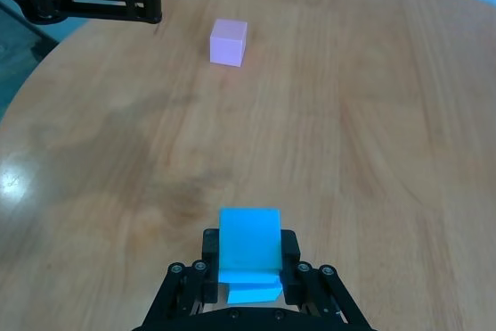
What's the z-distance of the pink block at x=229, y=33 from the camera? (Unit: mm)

323 mm.

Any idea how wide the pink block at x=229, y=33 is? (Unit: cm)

3.2 cm.

